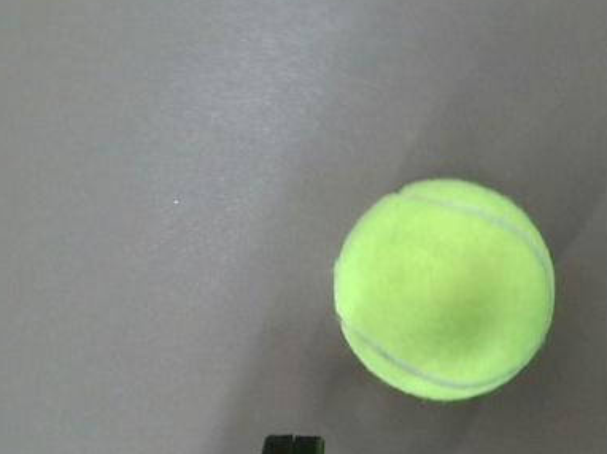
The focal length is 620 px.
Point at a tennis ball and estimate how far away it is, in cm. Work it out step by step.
Position in the image: (444, 278)
Opposite edges: (334, 289), (553, 289)
Apparent size = 553 - 334 = 219 px
Actual size ≈ 6.2 cm
Depth = focal length × actual size / apparent size = 620 × 6.2 / 219 = 17.6 cm
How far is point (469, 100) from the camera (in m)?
0.21
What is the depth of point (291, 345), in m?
0.22
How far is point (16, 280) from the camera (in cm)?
22.2
